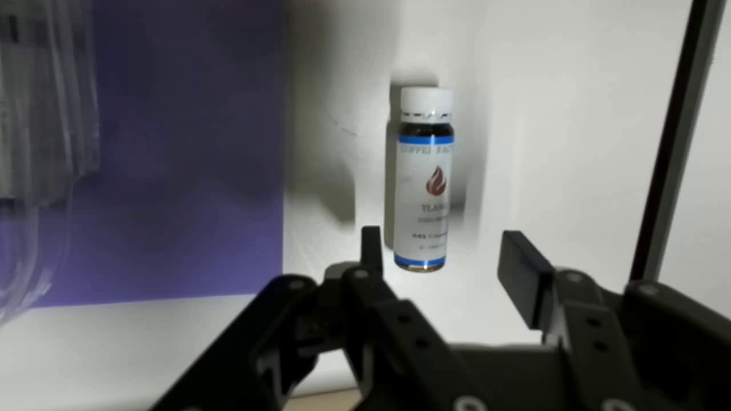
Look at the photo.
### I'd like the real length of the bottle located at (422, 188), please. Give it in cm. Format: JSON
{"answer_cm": 8.0}

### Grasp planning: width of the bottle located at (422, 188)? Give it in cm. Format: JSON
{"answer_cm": 2.3}

